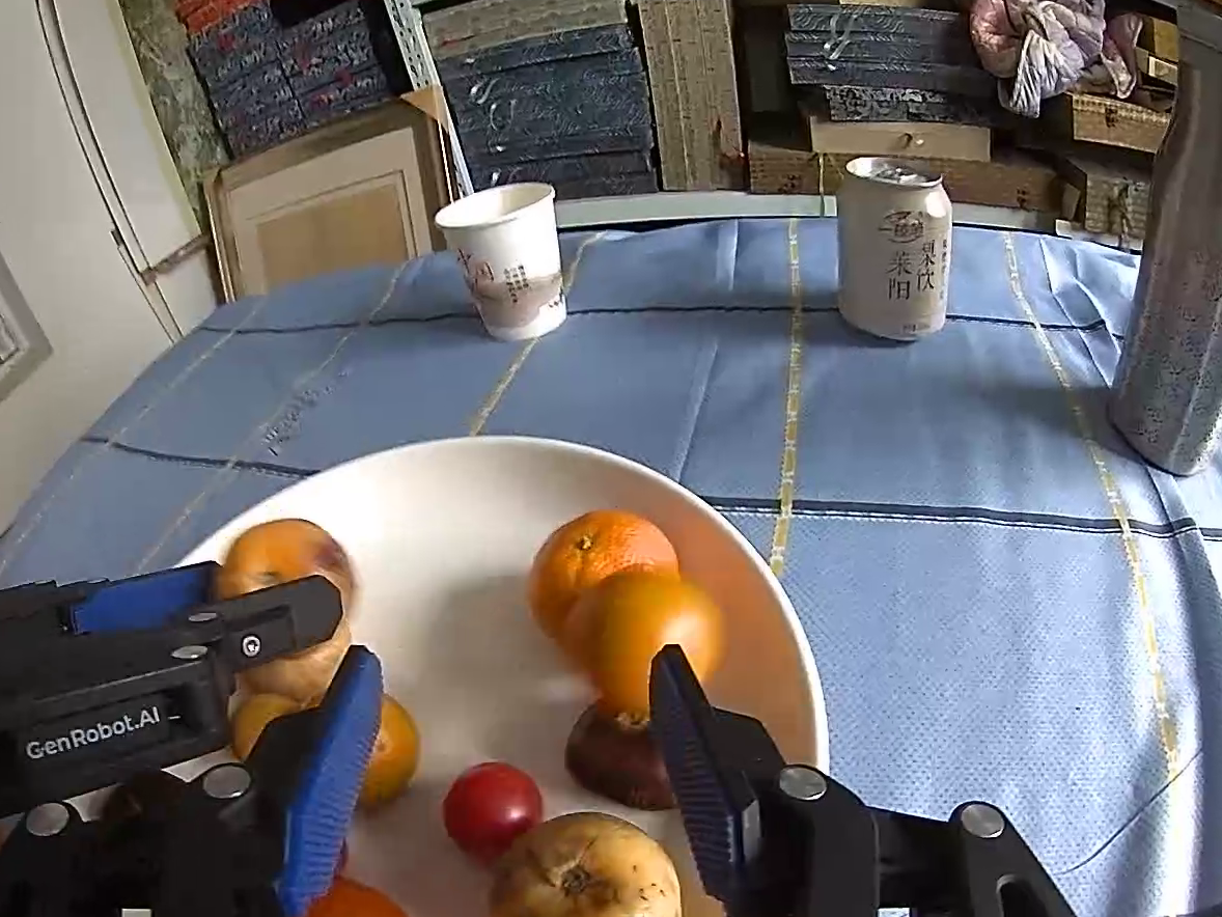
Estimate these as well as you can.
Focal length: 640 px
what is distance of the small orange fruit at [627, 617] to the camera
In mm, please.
149
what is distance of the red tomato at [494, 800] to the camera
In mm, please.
148
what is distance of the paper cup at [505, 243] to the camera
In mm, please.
338
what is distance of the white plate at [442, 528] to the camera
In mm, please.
256
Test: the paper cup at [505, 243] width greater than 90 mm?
nope
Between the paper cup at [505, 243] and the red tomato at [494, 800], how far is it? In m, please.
0.289
